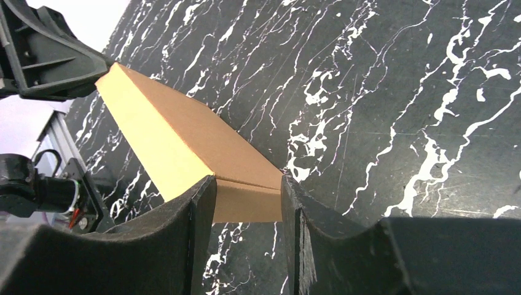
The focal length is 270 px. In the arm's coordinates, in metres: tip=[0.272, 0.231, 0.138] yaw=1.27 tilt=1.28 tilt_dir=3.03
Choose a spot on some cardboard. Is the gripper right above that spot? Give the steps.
Cardboard: at (187, 145)
Where the gripper would land: (325, 207)
Error right in the picture ≈ -0.045 m
Error up in the picture ≈ 0.029 m
Picture right, in the arm's axes = (cos(yaw), sin(yaw)) = (cos(1.27), sin(1.27)) = (0.296, 0.955)
Picture up, in the arm's axes = (-sin(yaw), cos(yaw)) = (-0.955, 0.296)
Move = error right · picture right + error up · picture up = -0.045 · (0.296, 0.955) + 0.029 · (-0.955, 0.296) = (-0.041, -0.034) m
New position = tip + move = (0.272, 0.231) + (-0.041, -0.034) = (0.231, 0.197) m
Length of the move = √((-0.041)² + (-0.034)²) = 0.053 m
Lined up (within 0.02 m)? 0.053 ≥ 0.02, so no
